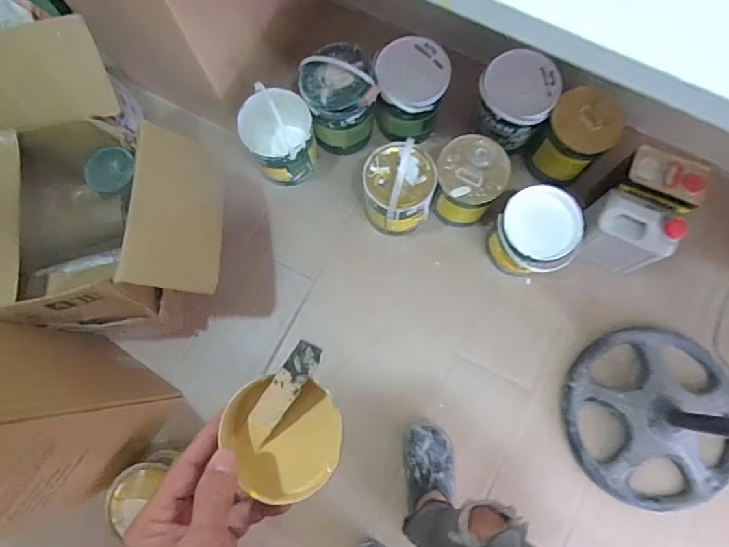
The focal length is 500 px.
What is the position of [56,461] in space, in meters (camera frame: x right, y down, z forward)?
(-0.515, 0.314, 0.827)

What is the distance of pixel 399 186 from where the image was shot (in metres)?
1.07

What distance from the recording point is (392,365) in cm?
122.7

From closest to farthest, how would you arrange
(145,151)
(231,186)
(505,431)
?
(145,151) < (505,431) < (231,186)

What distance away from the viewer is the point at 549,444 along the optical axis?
45.40 inches

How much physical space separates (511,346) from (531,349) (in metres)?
0.05

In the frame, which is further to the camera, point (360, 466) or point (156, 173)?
point (360, 466)

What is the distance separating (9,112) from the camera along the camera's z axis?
103.2 centimetres

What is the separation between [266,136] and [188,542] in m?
1.13

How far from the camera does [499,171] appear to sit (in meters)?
1.10

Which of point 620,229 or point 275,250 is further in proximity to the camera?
point 275,250

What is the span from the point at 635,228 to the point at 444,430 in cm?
62.8

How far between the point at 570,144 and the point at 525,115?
0.12 m

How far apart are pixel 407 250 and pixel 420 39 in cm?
49.8

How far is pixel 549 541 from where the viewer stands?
1108 millimetres

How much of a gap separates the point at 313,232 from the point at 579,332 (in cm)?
69.3

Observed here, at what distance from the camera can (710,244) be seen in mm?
1234

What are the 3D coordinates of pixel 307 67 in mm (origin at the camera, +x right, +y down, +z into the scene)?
(-131, -476, 1146)

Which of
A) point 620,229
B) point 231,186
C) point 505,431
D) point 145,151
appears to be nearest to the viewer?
point 145,151

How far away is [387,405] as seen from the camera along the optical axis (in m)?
1.22

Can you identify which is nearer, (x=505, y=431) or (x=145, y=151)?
(x=145, y=151)

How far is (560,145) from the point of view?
1130 millimetres

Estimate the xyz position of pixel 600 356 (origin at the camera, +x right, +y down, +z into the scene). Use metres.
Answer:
(0.559, 0.196, 1.173)
